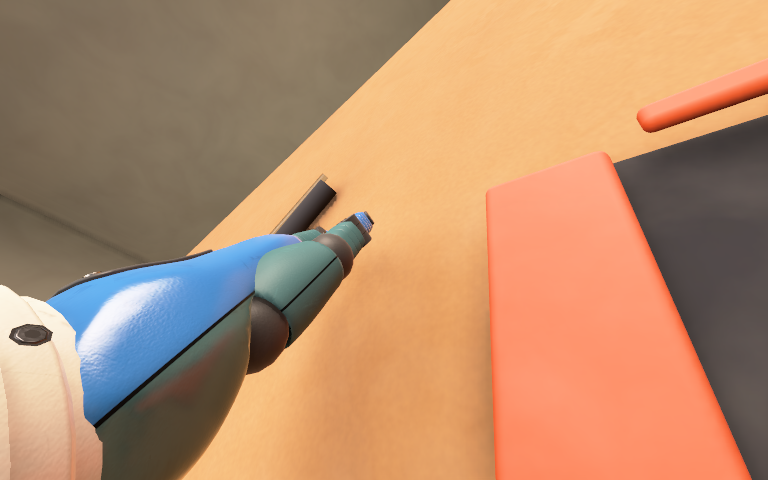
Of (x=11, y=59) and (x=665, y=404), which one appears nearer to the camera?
(x=665, y=404)

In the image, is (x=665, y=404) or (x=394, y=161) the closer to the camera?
(x=665, y=404)

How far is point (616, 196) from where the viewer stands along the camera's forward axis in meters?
0.109

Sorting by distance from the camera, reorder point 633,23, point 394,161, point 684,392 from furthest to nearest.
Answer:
point 394,161, point 633,23, point 684,392

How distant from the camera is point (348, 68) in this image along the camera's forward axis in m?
2.268

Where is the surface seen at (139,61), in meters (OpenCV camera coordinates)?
(-1.665, -1.215, 1.930)

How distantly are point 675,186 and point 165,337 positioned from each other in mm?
170

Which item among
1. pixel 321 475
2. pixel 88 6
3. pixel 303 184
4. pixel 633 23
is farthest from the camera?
pixel 88 6

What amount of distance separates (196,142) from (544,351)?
9.225 ft

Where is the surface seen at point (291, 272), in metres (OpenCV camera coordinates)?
(-0.030, 0.010, 0.091)

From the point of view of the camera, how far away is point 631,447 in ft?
0.232

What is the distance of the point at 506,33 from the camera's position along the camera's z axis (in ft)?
1.135

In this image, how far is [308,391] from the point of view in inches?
8.23

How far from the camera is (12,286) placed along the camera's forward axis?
185.9 cm

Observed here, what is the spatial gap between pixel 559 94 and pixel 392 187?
0.163 metres

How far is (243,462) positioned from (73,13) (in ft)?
9.254

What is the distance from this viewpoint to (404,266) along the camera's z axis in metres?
0.222

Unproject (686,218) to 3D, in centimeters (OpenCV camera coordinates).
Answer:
(10.9, -0.8, 10.3)

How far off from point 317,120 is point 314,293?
260.7 cm

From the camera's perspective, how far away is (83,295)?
0.054 m

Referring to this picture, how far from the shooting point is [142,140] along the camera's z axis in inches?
85.90

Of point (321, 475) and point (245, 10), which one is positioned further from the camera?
point (245, 10)

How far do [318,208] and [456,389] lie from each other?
0.918 ft
